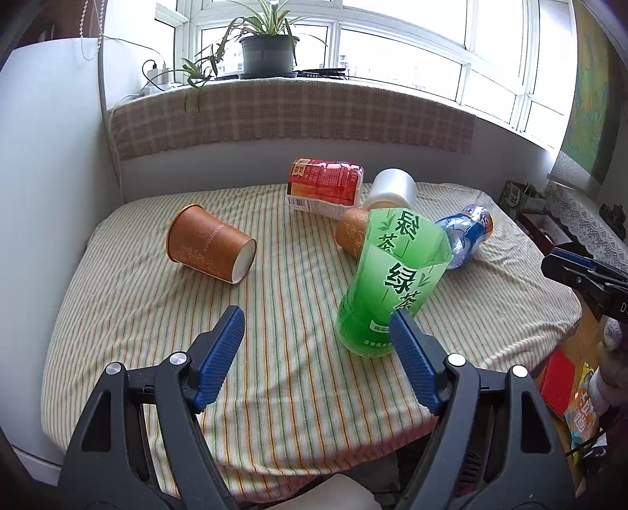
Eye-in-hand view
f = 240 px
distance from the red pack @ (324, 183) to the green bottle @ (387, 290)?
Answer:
20.0 cm
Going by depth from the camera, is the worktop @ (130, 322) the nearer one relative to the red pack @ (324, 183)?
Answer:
Yes
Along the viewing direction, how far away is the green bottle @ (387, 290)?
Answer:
13.8 cm
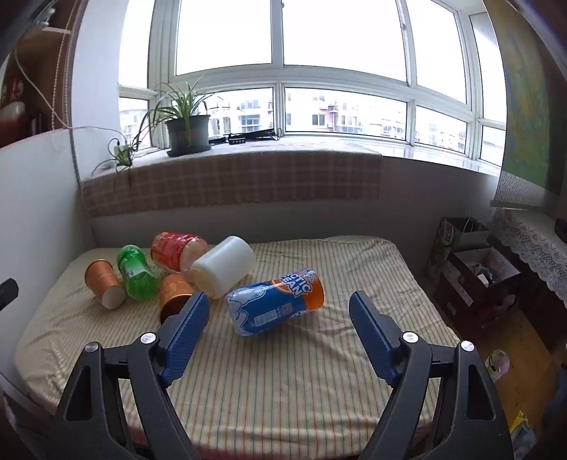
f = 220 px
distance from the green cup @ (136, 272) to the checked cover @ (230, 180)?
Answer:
31.5 cm
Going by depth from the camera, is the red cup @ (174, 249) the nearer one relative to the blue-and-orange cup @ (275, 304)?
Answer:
No
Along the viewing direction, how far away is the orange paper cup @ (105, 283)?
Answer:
27.8 cm
